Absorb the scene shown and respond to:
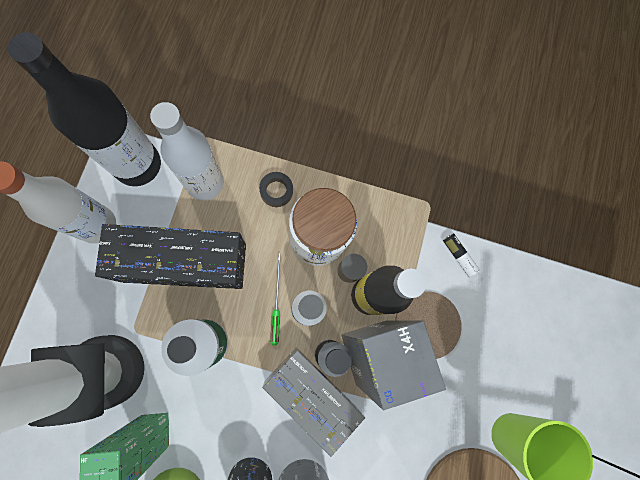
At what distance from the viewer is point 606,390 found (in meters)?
0.69

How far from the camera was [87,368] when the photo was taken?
50.3 cm

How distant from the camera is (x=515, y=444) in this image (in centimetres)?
45.1

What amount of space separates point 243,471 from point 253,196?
0.39 meters

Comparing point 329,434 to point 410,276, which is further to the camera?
point 329,434

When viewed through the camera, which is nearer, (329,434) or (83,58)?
(329,434)

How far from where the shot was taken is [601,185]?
4.857 ft

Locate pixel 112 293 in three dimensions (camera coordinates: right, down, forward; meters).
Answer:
(-0.307, 0.079, 0.660)

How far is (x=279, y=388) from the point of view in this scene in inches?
23.01

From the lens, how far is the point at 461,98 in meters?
1.50

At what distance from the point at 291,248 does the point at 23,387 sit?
380 mm

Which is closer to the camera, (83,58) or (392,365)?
(392,365)

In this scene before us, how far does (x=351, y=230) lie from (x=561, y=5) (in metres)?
1.55

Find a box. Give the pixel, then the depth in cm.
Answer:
(394, 362), 48.1 cm

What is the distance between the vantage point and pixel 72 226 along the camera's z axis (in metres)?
0.57

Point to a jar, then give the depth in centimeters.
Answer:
(321, 226), 56.3 centimeters

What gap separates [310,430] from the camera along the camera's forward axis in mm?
578

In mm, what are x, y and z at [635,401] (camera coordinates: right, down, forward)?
(487, 249, 688)

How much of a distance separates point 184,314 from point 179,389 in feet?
0.35
